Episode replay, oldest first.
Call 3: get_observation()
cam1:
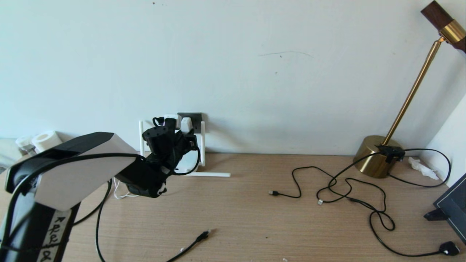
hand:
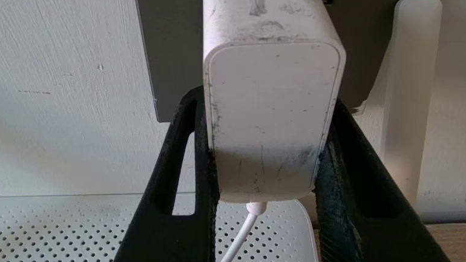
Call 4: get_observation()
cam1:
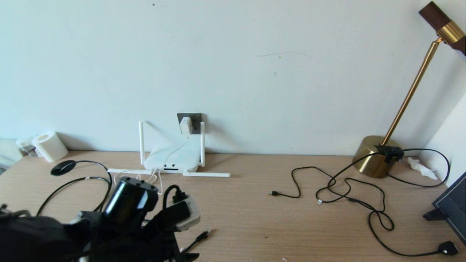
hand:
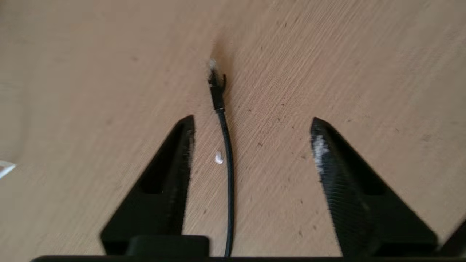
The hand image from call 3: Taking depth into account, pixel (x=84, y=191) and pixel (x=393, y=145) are 17 centimeters apart.
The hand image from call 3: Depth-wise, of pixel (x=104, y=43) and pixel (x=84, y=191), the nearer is pixel (x=104, y=43).
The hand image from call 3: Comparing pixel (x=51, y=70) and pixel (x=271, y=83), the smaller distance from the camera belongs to pixel (x=271, y=83).
